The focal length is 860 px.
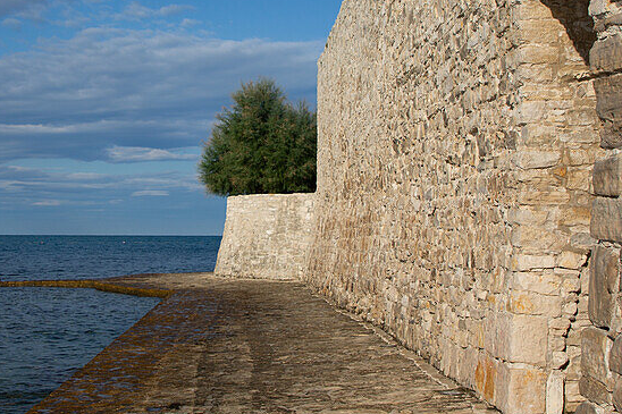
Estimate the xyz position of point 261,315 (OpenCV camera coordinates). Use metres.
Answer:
(-0.78, 1.67, 13.36)

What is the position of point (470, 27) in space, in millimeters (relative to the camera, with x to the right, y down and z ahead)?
(1317, -1491, 7131)

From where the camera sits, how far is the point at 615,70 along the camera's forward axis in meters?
4.33

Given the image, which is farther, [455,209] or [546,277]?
[455,209]

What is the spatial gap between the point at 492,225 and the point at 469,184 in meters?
0.76

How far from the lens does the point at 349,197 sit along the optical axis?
14.9 metres

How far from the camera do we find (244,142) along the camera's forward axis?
28254 mm

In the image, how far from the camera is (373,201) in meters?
12.2

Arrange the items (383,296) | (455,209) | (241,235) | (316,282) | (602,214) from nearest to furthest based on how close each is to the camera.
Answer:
(602,214), (455,209), (383,296), (316,282), (241,235)

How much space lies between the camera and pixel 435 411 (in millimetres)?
6075

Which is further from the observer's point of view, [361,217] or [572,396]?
[361,217]

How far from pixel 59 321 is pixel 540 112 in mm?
15373

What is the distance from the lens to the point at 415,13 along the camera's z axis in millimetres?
9330

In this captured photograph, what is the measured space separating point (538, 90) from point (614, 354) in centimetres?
221

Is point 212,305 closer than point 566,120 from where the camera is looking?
No

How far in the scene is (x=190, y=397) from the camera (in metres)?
6.68

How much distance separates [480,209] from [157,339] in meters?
5.06

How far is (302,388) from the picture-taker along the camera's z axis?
23.1ft

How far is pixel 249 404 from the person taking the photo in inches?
252

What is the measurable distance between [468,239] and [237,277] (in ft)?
58.7

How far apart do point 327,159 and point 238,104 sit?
10.8 metres

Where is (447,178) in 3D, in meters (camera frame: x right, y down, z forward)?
(1.22, -0.26, 7.84)

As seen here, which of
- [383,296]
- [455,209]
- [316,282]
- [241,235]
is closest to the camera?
[455,209]
